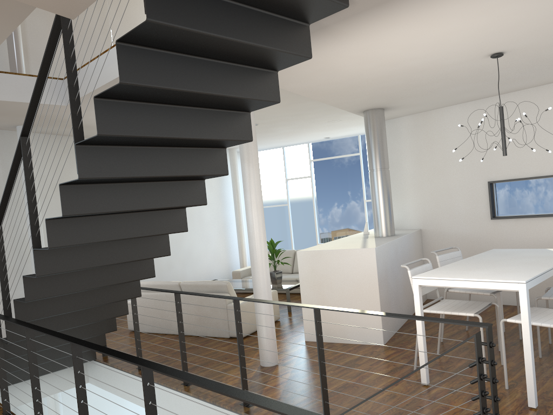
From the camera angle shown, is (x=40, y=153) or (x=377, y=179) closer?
(x=377, y=179)

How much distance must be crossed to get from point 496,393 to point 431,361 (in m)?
0.29

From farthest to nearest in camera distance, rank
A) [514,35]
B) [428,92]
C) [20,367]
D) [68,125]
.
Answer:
[68,125] → [428,92] → [20,367] → [514,35]

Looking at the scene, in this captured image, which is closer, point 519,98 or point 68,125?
point 519,98

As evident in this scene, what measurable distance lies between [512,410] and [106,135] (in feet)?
8.56

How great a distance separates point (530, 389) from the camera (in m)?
2.70

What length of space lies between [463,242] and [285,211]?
4.58 metres

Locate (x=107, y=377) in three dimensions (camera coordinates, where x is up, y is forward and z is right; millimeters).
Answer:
(-1446, 4387, -1546)

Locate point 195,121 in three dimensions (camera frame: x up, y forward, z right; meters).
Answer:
(0.51, 2.47, -0.42)

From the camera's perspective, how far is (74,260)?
9.75ft

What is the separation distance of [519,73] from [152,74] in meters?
3.36

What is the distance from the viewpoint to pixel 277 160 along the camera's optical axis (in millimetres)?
9496

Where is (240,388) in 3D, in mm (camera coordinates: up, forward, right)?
(-1113, 3169, -241)

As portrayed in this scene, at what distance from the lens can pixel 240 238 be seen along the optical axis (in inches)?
346

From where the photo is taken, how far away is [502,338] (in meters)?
2.99

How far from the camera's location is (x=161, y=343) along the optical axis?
487 centimetres

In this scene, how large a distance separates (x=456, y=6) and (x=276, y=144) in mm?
6366

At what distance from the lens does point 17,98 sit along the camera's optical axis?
13.8ft

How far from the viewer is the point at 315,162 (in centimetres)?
912

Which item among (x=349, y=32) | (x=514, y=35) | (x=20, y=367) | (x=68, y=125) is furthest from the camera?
(x=68, y=125)

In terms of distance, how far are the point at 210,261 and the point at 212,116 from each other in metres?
6.05

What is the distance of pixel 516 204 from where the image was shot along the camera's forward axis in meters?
5.01
